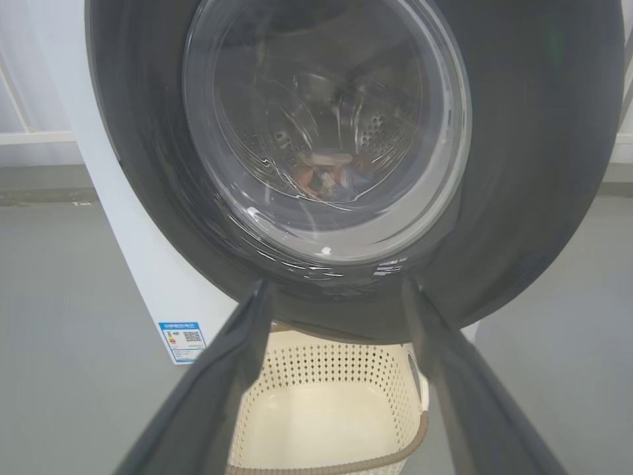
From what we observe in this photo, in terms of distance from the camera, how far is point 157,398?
0.584m

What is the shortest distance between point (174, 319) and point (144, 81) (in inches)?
14.53

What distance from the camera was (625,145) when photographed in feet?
3.974

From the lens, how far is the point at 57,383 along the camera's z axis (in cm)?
61.2

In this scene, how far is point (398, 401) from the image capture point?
0.495 m

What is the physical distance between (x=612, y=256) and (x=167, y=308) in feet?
3.800

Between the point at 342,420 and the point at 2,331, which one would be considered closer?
the point at 342,420

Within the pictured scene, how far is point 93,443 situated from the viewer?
1.719 feet

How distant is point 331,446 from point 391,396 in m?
0.121

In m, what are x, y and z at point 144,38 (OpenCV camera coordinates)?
(-0.167, -0.193, 0.313)

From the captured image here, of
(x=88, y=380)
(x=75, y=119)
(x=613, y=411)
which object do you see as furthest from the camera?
(x=88, y=380)

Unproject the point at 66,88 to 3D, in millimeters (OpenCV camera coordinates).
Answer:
(-268, -160, 351)

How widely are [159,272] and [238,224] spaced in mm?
162

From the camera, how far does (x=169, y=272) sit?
492mm

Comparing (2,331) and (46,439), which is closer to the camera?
(46,439)

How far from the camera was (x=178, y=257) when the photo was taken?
0.478 m

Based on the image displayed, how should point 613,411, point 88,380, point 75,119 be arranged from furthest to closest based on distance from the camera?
point 88,380 > point 613,411 > point 75,119

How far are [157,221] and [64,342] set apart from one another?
1.567 ft

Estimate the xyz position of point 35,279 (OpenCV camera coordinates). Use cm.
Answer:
(-67.8, 10.1, 81.3)

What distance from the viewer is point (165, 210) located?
40.3 centimetres

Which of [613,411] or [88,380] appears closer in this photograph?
[613,411]

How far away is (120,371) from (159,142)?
19.10 inches

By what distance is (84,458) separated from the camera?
19.85 inches
